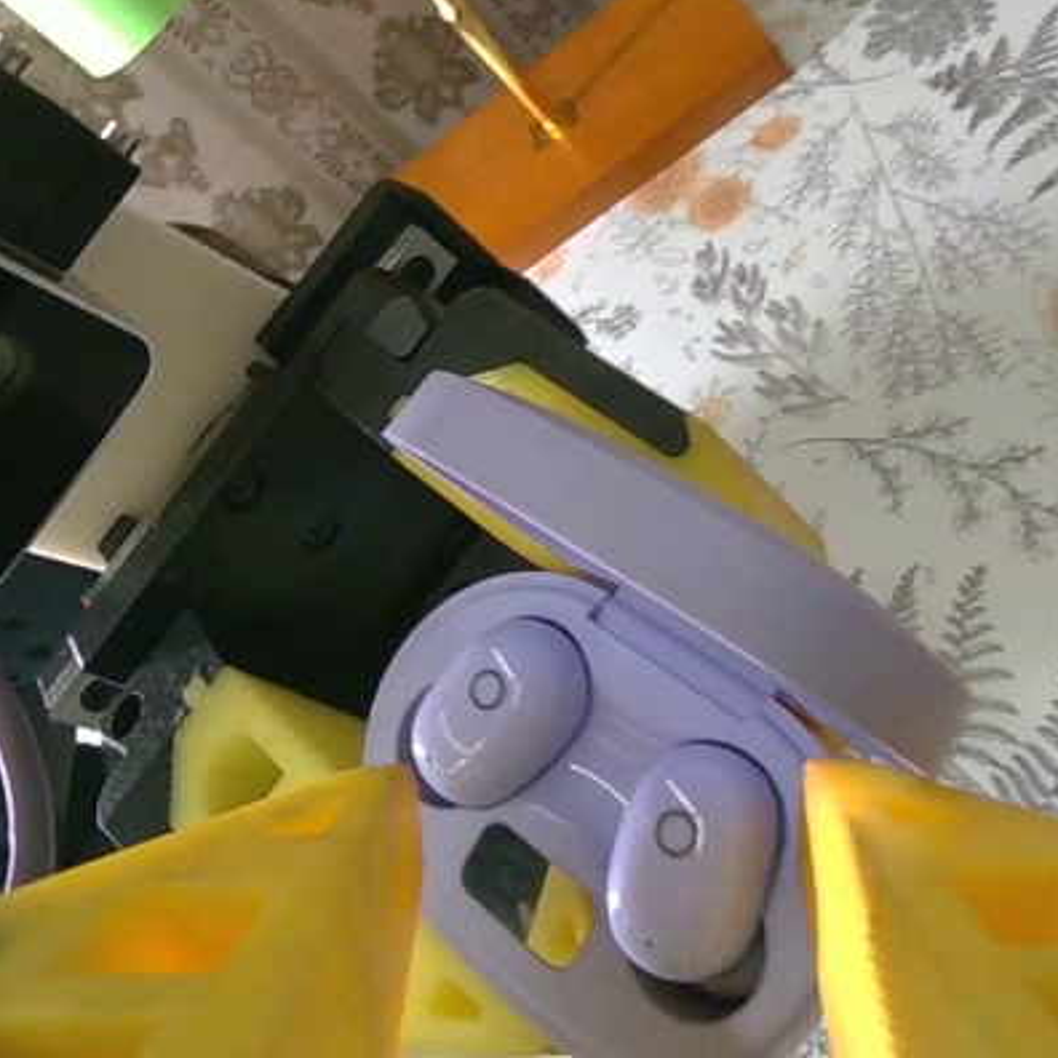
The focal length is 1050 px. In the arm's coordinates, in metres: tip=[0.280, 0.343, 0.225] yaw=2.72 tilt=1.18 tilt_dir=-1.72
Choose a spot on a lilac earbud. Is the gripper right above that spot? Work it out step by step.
Lilac earbud: pixel (506, 709)
Where the gripper would land: (648, 829)
Offset right in the image ≈ -0.013 m
Offset up in the image ≈ 0.013 m
Image right, in the arm's axes = (cos(yaw), sin(yaw)) = (cos(2.72), sin(2.72)) = (-0.912, 0.409)
Image up, in the arm's axes = (-sin(yaw), cos(yaw)) = (-0.409, -0.912)
Move = offset right × image right + offset up × image up = -0.013 × (-0.912, 0.409) + 0.013 × (-0.409, -0.912) = (0.007, -0.017) m
Goal = tip + move = (0.280, 0.343) + (0.007, -0.017) = (0.287, 0.326) m
Distance to move = √(0.007² + (-0.017)²) = 0.018 m
Lined up (within 0.02 m)? 0.018 < 0.02, so yes
